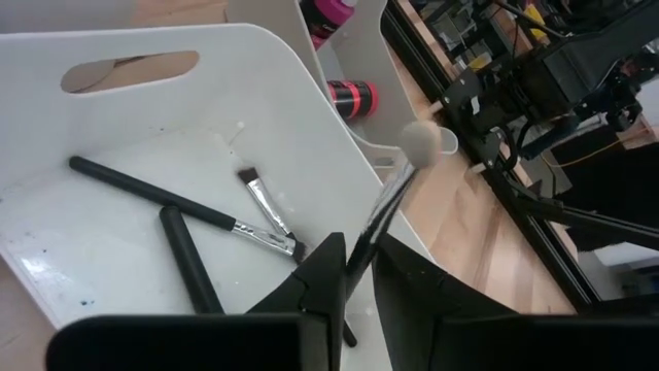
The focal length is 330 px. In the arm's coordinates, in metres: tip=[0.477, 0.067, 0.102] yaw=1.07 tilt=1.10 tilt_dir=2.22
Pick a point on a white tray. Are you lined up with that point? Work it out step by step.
White tray: at (135, 113)
Going straight down, the gripper lands at: (229, 310)
Gap right in the picture ≈ -0.076 m
Gap up in the picture ≈ 0.075 m
Picture right, in the arm's axes = (cos(yaw), sin(yaw)) = (cos(1.07), sin(1.07)) = (0.480, 0.877)
Picture up, in the arm's axes = (-sin(yaw), cos(yaw)) = (-0.877, 0.480)
Move = gap right × picture right + gap up × picture up = -0.076 × (0.480, 0.877) + 0.075 × (-0.877, 0.480) = (-0.102, -0.031) m
Goal = tip + move = (0.477, 0.067) + (-0.102, -0.031) = (0.375, 0.036) m
Length of the move = √((-0.102)² + (-0.031)²) = 0.107 m
Lined up (within 0.02 m)? 0.107 ≥ 0.02, so no
